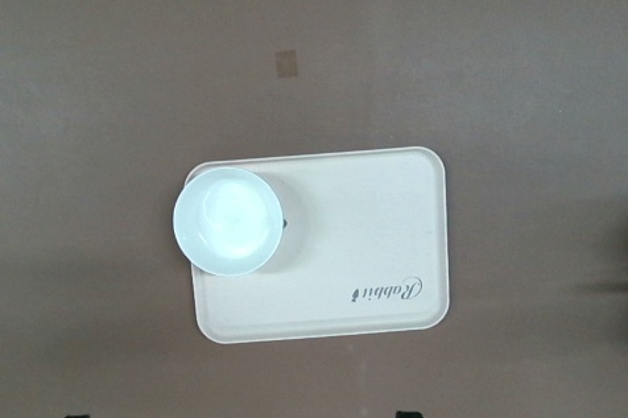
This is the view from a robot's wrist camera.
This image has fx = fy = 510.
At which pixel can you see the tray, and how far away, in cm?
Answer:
(380,239), 61.2cm
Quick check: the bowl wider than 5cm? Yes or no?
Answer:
yes
